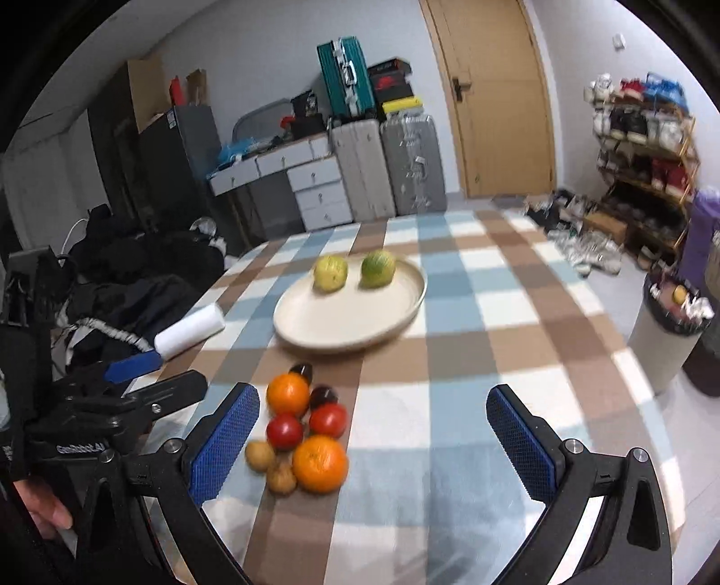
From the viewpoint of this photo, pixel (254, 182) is 207.1 centimetres away.
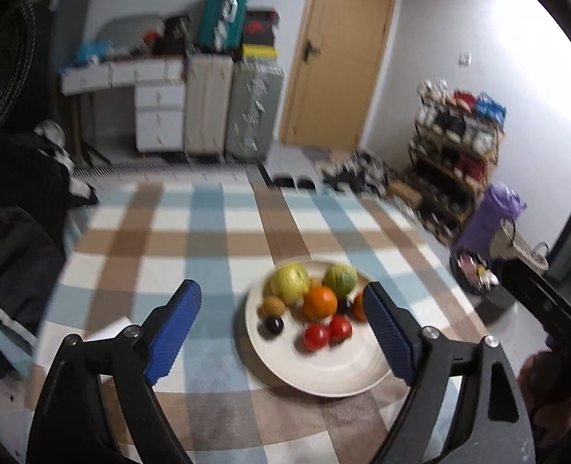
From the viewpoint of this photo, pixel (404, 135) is 190.2 centimetres away.
